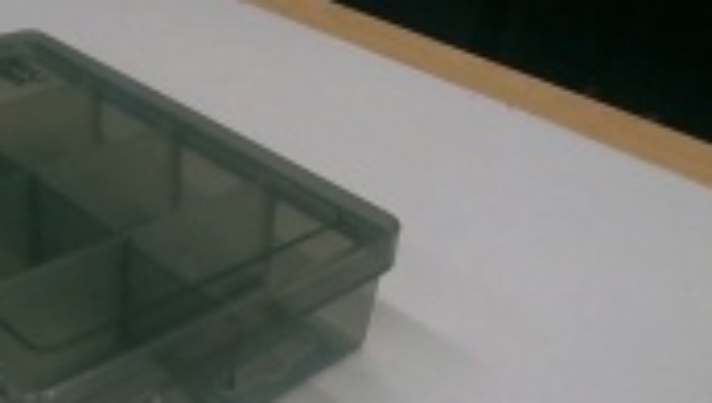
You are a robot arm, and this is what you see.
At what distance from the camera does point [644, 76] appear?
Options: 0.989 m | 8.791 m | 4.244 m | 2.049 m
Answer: 2.049 m
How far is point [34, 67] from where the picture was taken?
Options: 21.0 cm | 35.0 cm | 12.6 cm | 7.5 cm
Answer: 35.0 cm
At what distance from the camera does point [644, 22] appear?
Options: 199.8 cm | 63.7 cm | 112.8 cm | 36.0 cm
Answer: 199.8 cm
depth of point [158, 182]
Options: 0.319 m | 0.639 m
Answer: 0.319 m
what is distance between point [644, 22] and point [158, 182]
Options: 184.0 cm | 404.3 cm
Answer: 184.0 cm
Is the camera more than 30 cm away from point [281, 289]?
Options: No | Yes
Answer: No
